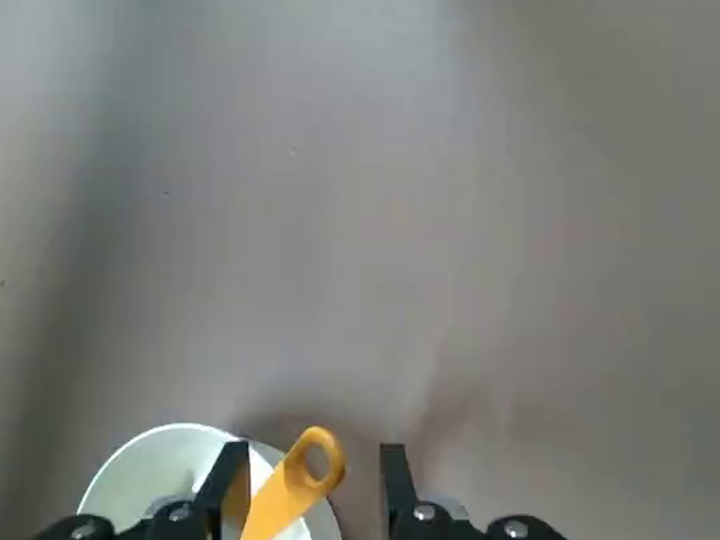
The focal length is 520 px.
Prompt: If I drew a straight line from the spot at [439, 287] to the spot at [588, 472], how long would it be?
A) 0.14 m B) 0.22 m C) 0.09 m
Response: C)

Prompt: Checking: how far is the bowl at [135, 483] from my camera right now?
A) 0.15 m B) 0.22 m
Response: B)

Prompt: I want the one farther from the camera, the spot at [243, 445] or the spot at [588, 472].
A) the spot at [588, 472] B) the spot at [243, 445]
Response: A)

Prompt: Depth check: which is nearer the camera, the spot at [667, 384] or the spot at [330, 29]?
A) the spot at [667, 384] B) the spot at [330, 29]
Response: A)

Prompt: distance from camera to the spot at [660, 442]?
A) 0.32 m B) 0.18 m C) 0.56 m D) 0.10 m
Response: B)

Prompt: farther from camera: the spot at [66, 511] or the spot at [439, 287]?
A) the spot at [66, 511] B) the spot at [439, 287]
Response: A)

